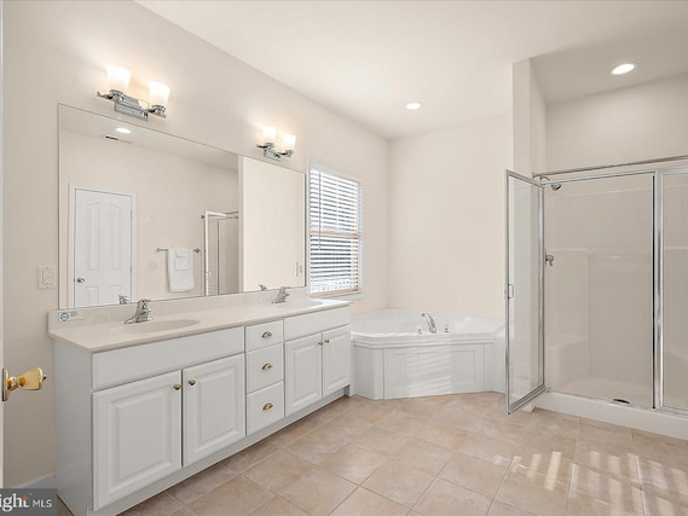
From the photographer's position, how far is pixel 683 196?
8.43ft

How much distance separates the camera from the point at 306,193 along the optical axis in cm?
345

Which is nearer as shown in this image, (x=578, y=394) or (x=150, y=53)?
(x=150, y=53)

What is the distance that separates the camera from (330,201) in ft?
12.5

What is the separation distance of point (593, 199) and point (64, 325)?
12.9ft

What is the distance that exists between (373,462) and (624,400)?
2.07 meters

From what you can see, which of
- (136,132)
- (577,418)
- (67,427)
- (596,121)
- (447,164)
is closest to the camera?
(67,427)

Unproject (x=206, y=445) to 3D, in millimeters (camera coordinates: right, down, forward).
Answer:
(-743, 1016, 2014)

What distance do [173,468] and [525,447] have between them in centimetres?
206

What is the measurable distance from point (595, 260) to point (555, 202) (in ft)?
2.06

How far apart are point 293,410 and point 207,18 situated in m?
2.64

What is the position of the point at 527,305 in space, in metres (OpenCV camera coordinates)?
(1.48, 0.38, 2.87)

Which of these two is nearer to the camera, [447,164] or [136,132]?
[136,132]

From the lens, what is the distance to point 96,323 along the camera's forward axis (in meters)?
2.08

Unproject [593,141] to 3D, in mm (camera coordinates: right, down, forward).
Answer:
(2352, -1094, 3336)

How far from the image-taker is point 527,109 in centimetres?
280

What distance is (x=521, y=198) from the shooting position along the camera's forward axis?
2.80 m

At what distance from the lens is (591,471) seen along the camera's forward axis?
2.01 metres

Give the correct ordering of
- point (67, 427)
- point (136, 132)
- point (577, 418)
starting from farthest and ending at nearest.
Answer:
point (577, 418), point (136, 132), point (67, 427)

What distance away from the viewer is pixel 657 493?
5.94ft

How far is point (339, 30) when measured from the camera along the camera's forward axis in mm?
2459

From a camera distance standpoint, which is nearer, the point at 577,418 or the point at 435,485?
the point at 435,485

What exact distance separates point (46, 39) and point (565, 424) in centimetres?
396
